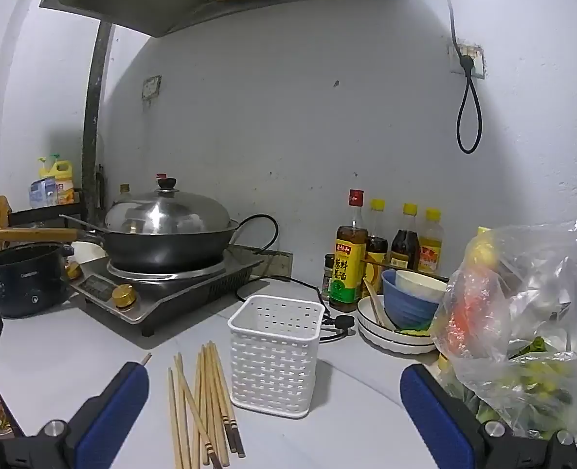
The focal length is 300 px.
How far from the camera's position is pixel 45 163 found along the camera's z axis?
0.878 meters

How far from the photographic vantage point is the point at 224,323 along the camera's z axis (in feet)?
1.787

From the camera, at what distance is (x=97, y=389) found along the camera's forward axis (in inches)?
11.91

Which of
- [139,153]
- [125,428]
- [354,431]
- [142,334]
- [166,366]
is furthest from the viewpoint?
[139,153]

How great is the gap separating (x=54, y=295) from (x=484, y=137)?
105.7cm

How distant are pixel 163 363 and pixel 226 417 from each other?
0.154 meters

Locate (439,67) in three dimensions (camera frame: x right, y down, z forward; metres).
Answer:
(0.371, -0.425, 0.584)

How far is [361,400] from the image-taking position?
0.346m

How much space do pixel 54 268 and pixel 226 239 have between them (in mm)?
411

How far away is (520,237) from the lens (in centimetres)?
27.1

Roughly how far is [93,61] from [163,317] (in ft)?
3.909

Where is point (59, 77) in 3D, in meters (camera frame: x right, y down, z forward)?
(-1.000, -0.768, 0.907)

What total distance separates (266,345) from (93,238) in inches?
16.82

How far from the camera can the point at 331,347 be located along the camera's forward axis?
0.484 meters

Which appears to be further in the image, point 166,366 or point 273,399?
point 166,366

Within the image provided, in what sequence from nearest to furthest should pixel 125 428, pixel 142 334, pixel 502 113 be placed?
pixel 125 428
pixel 142 334
pixel 502 113

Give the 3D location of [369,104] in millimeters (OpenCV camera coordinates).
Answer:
(201, -327, 673)

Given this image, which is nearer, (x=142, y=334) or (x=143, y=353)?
(x=143, y=353)

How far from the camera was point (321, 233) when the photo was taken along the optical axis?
2.524 ft

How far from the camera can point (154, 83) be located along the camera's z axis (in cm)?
93.1

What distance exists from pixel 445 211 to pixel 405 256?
160 mm

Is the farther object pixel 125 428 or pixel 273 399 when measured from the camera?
pixel 273 399

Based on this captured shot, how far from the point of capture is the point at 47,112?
35.60 inches
